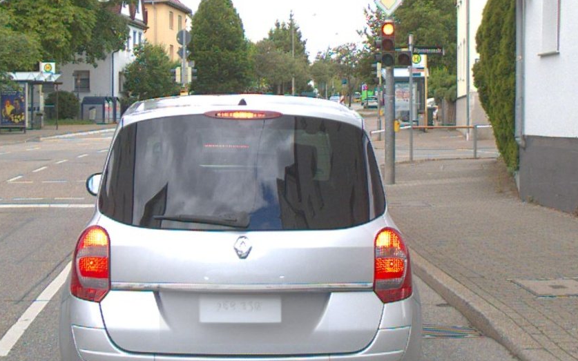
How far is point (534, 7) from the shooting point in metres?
16.2

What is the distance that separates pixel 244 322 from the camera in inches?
188

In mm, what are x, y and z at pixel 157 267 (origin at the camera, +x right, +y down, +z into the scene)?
(-559, 353, 4760)

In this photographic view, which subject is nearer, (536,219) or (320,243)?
(320,243)

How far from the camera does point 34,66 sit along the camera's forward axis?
6019cm

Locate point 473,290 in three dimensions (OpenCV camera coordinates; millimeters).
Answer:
(1451, 826, 8918)

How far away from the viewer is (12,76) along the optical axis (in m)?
50.4

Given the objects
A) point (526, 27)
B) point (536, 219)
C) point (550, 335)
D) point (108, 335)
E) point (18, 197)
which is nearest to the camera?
point (108, 335)

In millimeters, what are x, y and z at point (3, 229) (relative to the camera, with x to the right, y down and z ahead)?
(-3589, 584, 13941)

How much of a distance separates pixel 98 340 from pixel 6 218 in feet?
35.7

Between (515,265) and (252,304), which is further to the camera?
(515,265)

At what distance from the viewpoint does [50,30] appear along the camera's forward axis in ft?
201

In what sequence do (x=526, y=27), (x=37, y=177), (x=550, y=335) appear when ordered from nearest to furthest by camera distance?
(x=550, y=335)
(x=526, y=27)
(x=37, y=177)

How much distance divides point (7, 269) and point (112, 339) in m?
6.06

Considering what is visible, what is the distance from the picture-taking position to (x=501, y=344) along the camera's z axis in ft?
24.5

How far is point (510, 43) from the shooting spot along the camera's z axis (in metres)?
17.1

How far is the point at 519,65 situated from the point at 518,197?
193 cm

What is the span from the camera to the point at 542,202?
52.7 ft

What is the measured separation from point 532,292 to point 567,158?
6.43 metres

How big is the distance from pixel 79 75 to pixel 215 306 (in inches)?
2729

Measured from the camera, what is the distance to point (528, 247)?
37.5 feet

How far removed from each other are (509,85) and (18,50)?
3789cm
